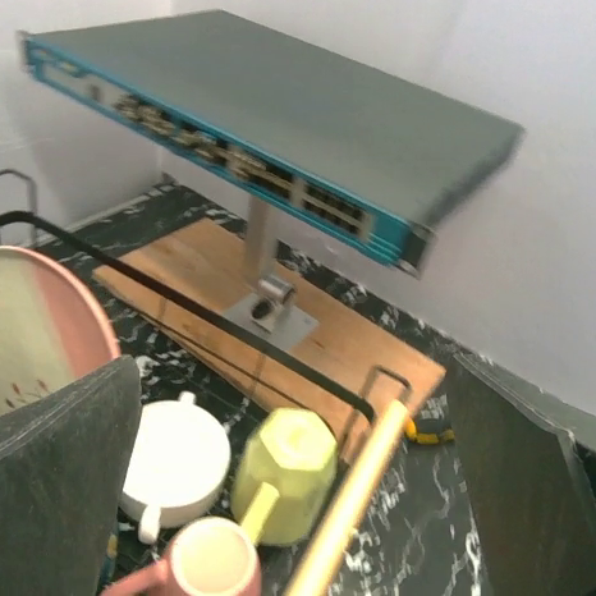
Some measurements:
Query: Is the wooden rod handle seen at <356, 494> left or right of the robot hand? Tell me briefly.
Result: Relative to the gripper, the wooden rod handle seen at <356, 494> is on the right.
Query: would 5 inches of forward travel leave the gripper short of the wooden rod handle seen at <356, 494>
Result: No
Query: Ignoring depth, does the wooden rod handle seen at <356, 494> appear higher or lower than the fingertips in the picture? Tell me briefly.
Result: The wooden rod handle seen at <356, 494> is lower in the picture.
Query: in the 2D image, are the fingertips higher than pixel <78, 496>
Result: Yes.
